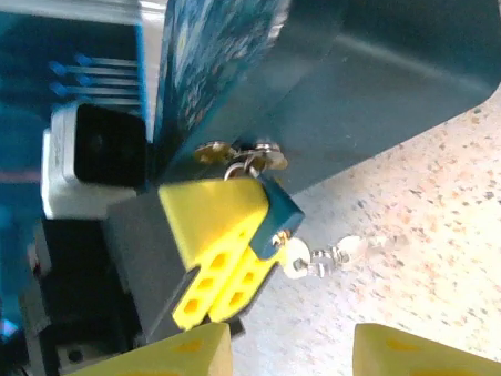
Prompt: The padlock at pixel column 243, row 156: left or right of the hand?
Response: left

Prompt: Lateral offset, tool tip to the key at pixel column 317, row 258?
Response: right by 1.0 cm

Prompt: camera to the key at pixel column 317, row 258 distance pls
Response: 16.0 cm

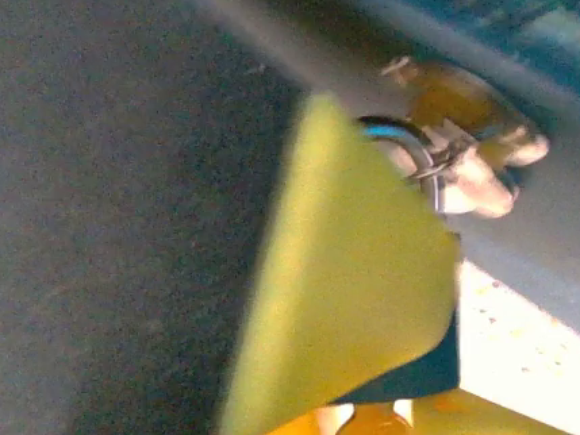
Prompt: The small pale padlock at pixel column 477, row 183: left or right of the hand?
Response: right

Prompt: camera to the small pale padlock at pixel column 477, row 183 distance pls
Response: 8.6 cm

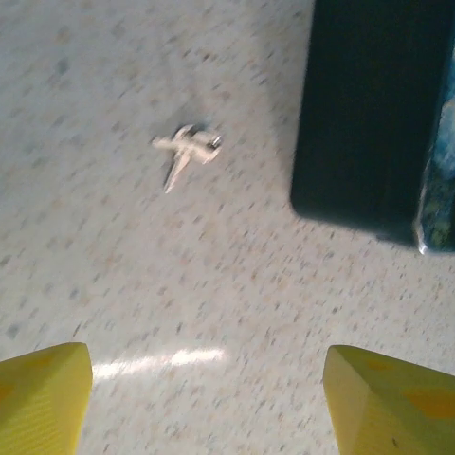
Prompt: The key at pixel column 186, row 152: left or right of the hand?
Response: left

Prompt: camera to the key at pixel column 186, row 152 distance pls
Response: 16.6 cm

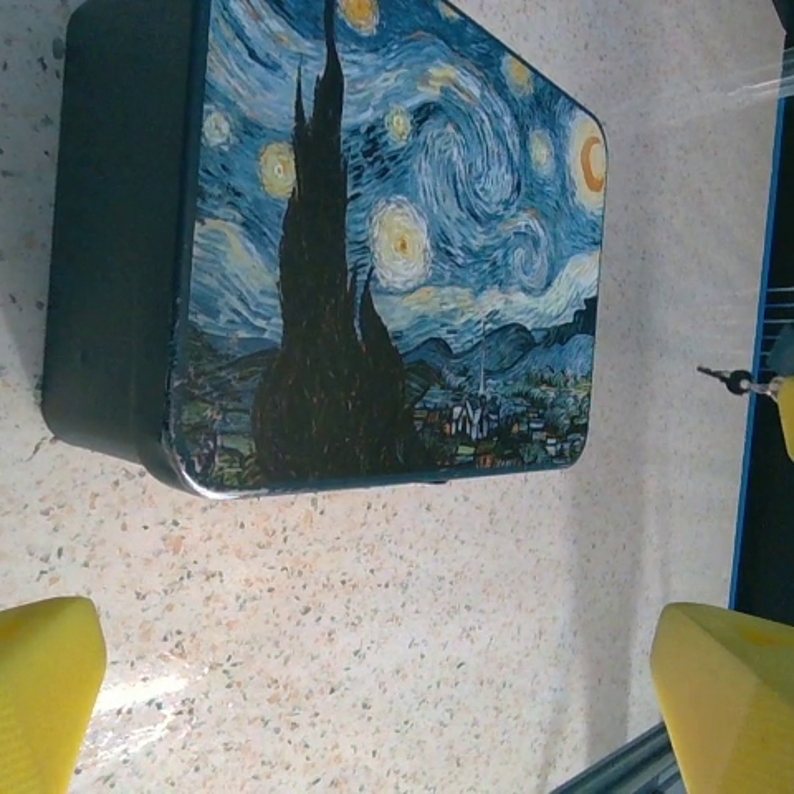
Prompt: camera to the tin box at pixel column 384, row 248 distance pls
Response: 15.8 cm

